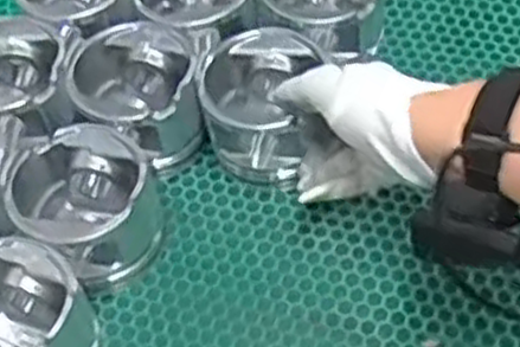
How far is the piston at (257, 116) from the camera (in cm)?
68.4
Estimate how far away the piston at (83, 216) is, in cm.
63.0
